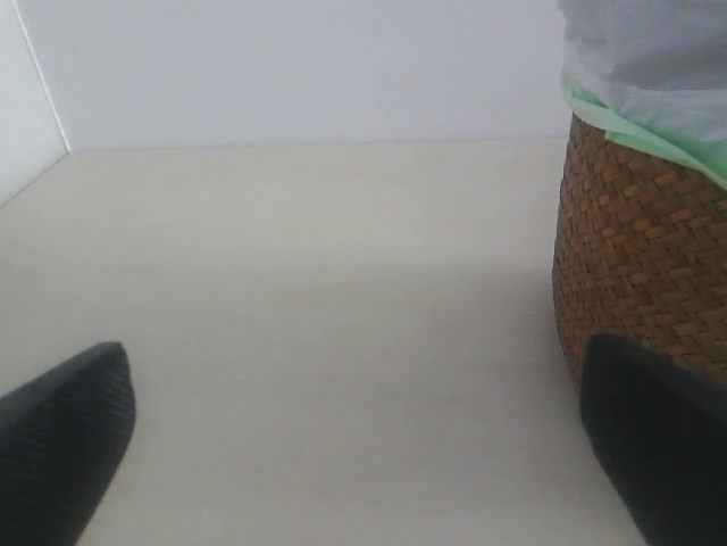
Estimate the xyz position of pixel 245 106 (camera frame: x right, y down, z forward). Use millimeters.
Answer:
(-139, -170, 673)

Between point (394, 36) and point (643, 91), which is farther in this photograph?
point (394, 36)

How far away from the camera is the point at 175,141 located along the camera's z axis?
2.319 feet

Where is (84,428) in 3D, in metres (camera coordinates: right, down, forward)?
(-0.050, 0.033, 0.103)

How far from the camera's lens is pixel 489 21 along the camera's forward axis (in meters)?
0.604

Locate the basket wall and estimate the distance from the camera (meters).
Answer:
(642, 256), 0.256 meters

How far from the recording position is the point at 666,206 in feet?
0.766

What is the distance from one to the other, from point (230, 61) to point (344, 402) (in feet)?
1.481

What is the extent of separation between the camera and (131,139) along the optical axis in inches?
27.96

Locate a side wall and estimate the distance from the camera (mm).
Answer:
[23,126], 648 mm

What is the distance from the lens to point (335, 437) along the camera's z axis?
0.325m

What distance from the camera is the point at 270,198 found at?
0.580 meters

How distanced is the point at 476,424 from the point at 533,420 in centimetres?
3.3

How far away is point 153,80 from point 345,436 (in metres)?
0.514

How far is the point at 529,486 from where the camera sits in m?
0.288

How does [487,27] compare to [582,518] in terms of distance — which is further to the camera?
[487,27]

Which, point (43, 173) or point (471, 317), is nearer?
point (471, 317)

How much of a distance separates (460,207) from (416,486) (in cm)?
30.5

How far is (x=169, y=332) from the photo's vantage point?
41.2 cm
